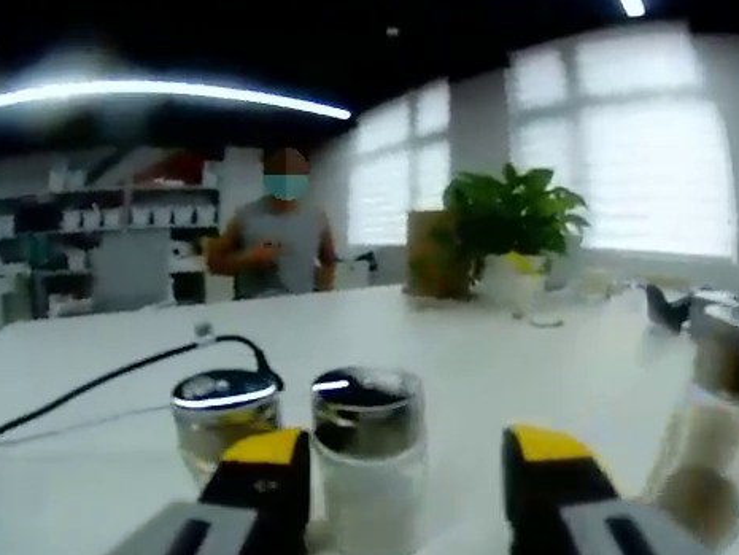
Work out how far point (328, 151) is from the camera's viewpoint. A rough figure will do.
4.8 m
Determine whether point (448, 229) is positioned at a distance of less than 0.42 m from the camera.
no
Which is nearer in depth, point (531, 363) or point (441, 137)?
point (531, 363)
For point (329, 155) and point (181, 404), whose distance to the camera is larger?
point (329, 155)
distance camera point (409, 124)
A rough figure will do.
3.4 m
